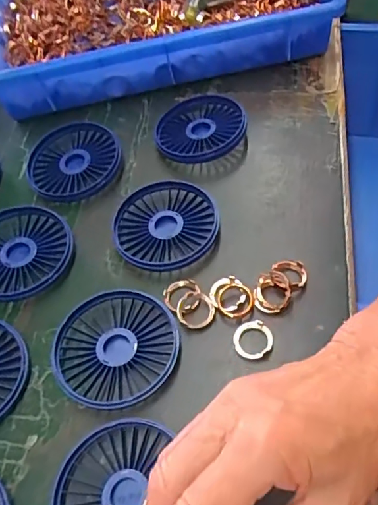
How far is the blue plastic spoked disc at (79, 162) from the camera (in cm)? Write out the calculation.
Opposite edges: (26, 162), (122, 162)
Physical size ≈ 8.9 cm
Size in the image = 122 − 26 = 96 px
Focal length ≈ 490 px
Depth = focal length × physical size ÷ size in the image = 490 × 8.9 ÷ 96 = 45.4 cm
